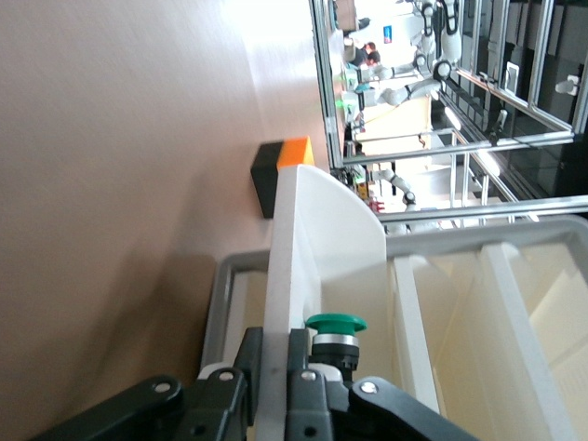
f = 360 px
Depth to the point at column 297, row 279, please. Answer: About 0.188 m from the camera.
Going by depth from the camera, is the point at column 420, row 410 the nearer one relative to the button @ column 334, row 325? (Y/N) Answer: Y
If you measured from the camera, would the point at column 82, row 168 or the point at column 403, row 303 be closer? Answer: Closer: the point at column 82, row 168
What's the z-distance of the point at column 160, row 70 from the camera? Answer: Looks like 0.248 m.
Guess how far the point at column 558, row 430 is from the lens. Answer: About 0.193 m from the camera.
Could you tell me how far apart the point at column 297, row 279 and the button @ column 334, row 325 really are? Answer: Looks like 0.032 m.
